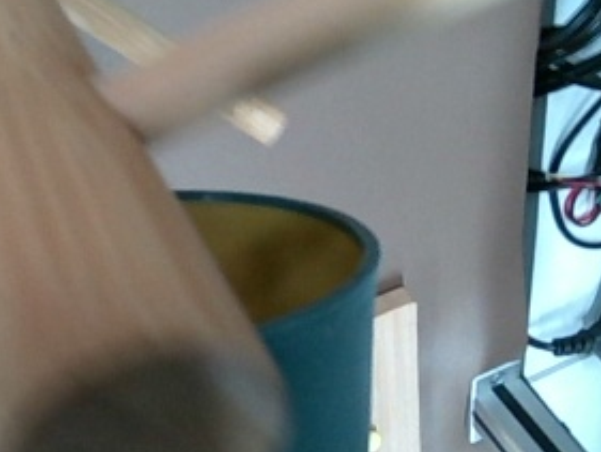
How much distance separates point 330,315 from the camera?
10.6cm

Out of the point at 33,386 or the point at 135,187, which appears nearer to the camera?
the point at 33,386

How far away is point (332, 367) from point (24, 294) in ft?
0.181

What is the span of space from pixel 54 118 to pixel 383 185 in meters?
0.393

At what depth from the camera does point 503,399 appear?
612mm

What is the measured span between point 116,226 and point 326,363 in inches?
1.81

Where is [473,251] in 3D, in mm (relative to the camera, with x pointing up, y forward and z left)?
(-17, 535, -107)

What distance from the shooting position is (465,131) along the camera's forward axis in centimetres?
47.3

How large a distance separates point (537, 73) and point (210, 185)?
0.642 ft

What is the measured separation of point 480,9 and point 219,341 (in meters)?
0.396

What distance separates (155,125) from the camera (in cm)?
9.1

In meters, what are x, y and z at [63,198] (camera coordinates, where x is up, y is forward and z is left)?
(0.002, 0.071, 0.021)

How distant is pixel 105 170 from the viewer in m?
0.076

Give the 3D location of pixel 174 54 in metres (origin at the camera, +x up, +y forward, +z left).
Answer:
(0.019, 0.092, 0.014)

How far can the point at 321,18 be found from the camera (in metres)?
0.088

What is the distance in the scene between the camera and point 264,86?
91mm

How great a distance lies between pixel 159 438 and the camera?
0.060 m

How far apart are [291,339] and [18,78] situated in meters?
0.044

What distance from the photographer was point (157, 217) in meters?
0.073
